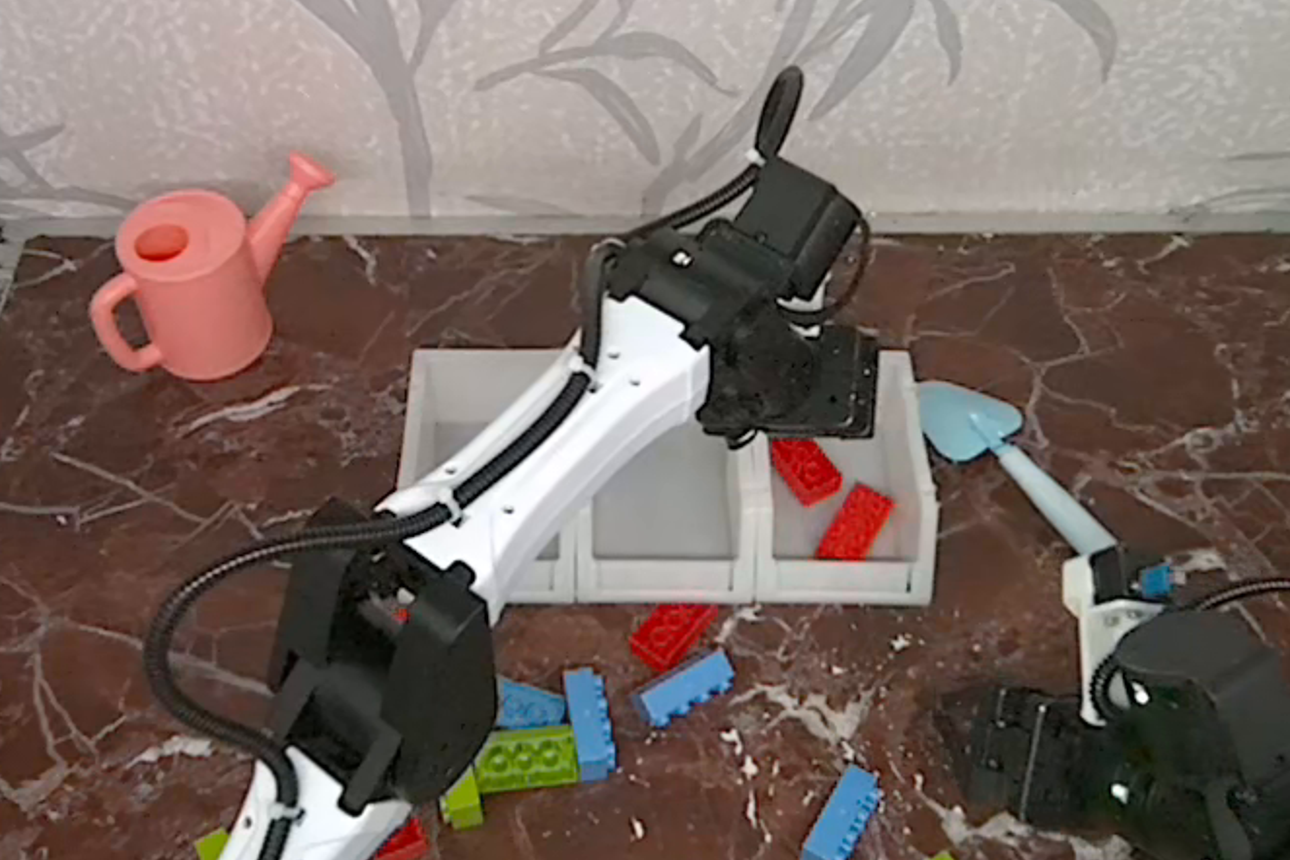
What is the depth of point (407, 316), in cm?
117.5
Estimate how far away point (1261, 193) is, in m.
1.253
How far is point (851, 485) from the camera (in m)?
1.036
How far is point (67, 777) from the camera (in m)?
0.923
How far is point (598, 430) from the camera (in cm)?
66.8
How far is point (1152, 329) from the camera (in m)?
1.166
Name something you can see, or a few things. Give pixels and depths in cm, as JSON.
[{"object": "blue lego", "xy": [713, 676], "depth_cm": 93.8}, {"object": "red lego near bin", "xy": [668, 637], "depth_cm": 96.0}, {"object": "blue lego right tilted", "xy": [853, 800], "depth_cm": 87.9}, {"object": "pink watering can", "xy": [201, 275], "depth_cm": 105.6}, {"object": "blue lego upright", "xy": [584, 697], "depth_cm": 93.5}]
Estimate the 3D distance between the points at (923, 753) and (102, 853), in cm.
52.5
